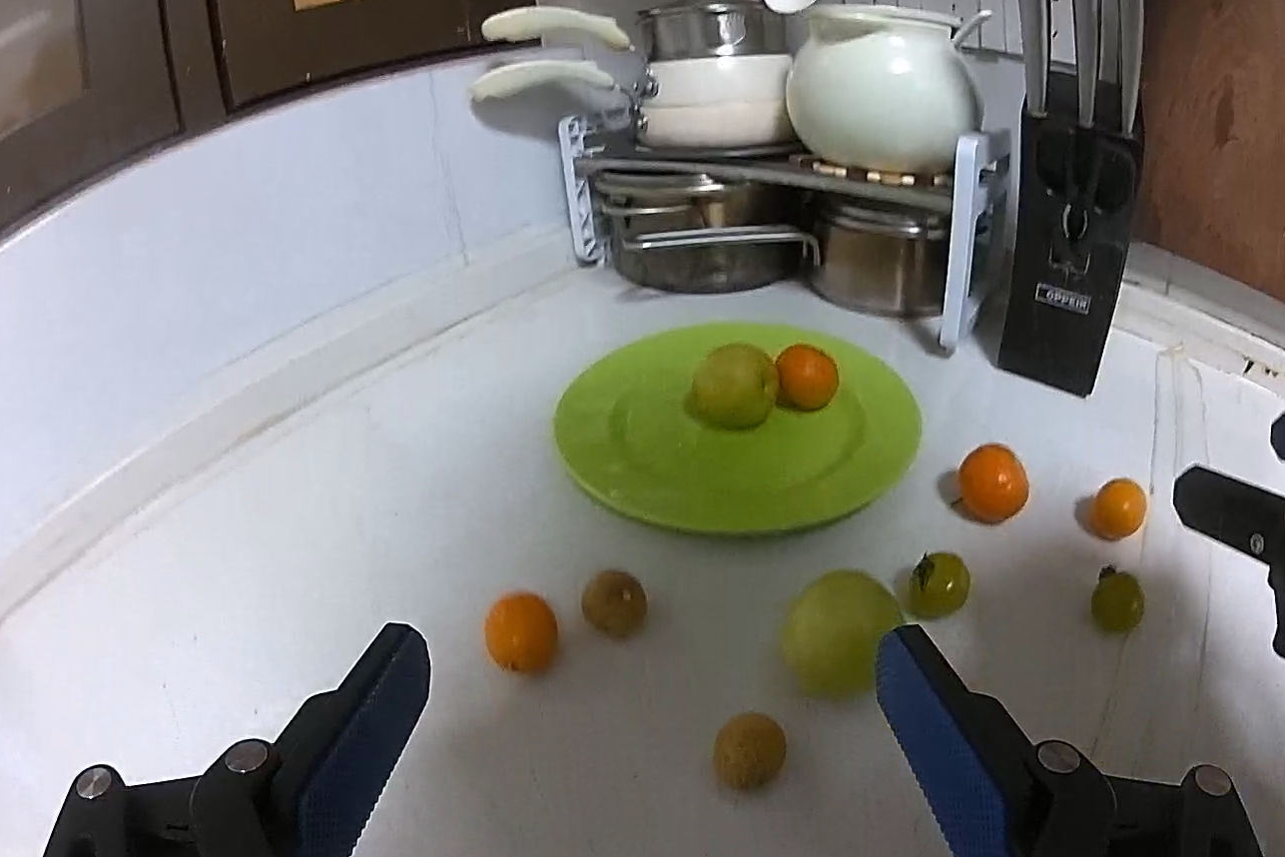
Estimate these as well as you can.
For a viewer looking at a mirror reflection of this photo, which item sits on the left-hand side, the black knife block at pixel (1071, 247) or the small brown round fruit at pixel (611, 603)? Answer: The black knife block.
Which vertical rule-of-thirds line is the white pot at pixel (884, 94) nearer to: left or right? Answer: Right.
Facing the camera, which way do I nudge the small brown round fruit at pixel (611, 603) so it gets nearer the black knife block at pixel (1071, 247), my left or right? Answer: Left.
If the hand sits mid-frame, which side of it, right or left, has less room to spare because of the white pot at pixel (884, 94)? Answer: Right.
